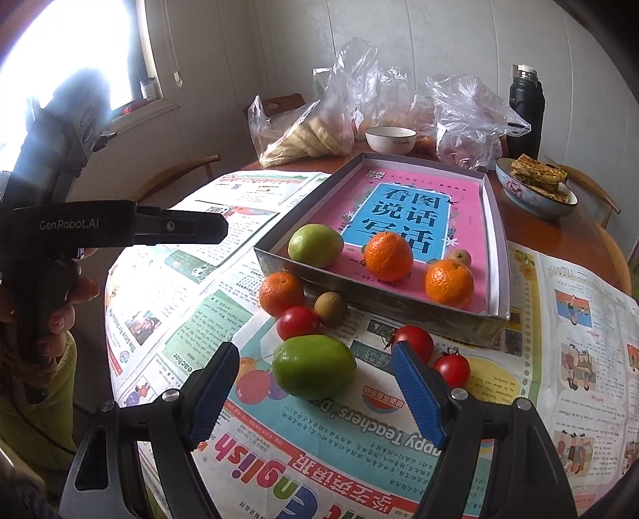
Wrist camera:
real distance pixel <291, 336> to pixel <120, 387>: 19.1 centimeters.
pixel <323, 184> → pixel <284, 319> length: 20.5 centimeters.
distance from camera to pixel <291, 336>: 17.4 centimeters.
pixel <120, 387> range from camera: 16.8 centimeters.
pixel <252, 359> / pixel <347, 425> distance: 9.0 centimeters.
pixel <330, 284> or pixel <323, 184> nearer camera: Pixel <330, 284>.
